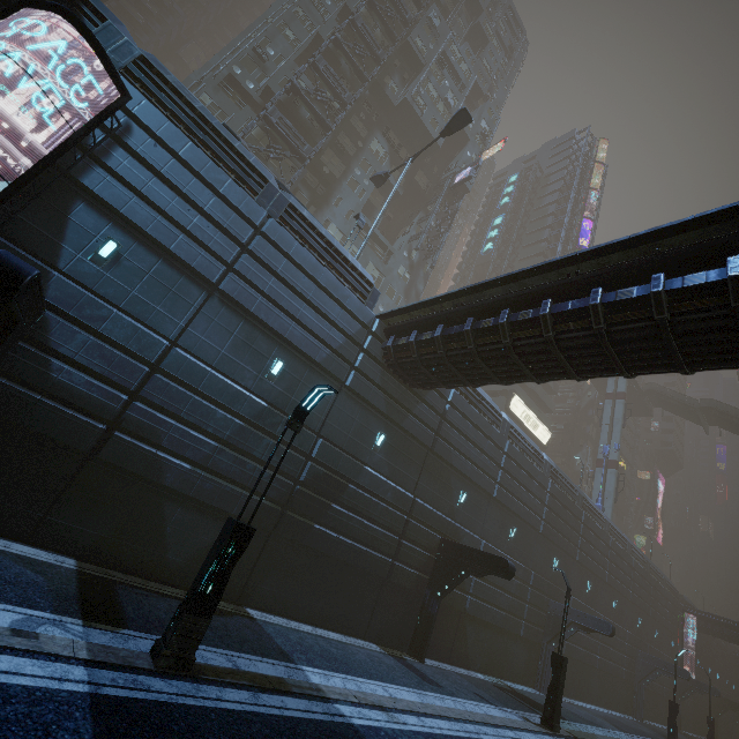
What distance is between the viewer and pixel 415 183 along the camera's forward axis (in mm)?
41250

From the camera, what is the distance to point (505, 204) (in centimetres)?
6494

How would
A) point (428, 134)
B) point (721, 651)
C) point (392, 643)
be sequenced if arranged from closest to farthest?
point (392, 643) < point (428, 134) < point (721, 651)

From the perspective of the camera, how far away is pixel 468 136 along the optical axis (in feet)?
143

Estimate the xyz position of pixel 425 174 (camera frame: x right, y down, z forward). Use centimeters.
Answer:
(646, -2243, 4259)

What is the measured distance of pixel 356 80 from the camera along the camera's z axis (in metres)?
34.8

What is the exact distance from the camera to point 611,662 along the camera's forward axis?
2938 cm

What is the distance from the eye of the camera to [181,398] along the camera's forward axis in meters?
11.2

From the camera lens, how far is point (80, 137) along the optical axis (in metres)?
9.80

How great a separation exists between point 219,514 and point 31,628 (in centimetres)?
603

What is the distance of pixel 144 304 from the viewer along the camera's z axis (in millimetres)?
10953

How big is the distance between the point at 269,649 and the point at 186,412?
22.2 feet

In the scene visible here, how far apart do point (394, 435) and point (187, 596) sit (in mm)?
11054

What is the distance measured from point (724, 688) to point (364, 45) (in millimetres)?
95066

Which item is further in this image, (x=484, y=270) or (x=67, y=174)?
(x=484, y=270)

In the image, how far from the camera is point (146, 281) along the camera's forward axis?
36.2ft

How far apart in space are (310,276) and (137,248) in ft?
19.0

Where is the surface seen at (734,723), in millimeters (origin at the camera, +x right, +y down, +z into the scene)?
(51586, 49956, 52156)

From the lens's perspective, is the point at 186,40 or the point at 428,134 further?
the point at 186,40

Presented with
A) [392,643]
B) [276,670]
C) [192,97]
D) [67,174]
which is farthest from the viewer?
[392,643]

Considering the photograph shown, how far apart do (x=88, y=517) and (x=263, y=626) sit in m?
5.76

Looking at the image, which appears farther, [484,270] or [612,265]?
[484,270]

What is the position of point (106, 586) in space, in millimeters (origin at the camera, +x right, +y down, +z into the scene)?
(-6143, 5063, 8641)
